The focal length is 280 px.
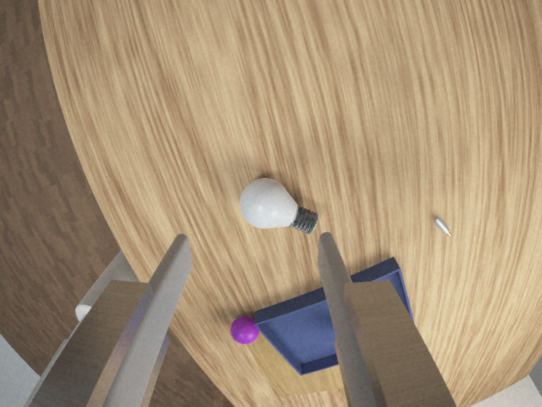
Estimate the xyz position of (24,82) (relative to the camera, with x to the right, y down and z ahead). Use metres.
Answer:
(-1.425, -0.697, 1.024)

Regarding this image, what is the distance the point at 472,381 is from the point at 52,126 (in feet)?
6.939

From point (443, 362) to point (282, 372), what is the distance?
368mm

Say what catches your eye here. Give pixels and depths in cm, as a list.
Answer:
- plug (442, 225): 31.0 cm
- tray (314, 324): 39.3 cm
- bulb (274, 207): 26.3 cm
- ball (244, 330): 35.8 cm

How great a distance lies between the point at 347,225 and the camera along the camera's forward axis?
0.325 metres

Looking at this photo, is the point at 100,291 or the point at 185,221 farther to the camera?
the point at 100,291

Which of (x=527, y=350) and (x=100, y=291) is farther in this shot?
(x=527, y=350)

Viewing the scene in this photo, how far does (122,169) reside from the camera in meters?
0.303

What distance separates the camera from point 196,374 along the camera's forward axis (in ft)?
6.393

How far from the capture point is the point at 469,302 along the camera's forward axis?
15.10 inches

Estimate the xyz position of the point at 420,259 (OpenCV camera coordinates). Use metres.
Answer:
(0.211, 0.078, 0.344)

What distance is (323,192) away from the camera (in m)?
0.309

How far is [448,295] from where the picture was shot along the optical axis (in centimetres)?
37.5

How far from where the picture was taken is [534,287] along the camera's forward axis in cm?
37.7

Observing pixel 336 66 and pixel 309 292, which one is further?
pixel 309 292

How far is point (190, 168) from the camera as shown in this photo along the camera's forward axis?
30.1cm

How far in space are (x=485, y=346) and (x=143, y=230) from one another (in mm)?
751

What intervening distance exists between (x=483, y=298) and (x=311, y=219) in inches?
15.62
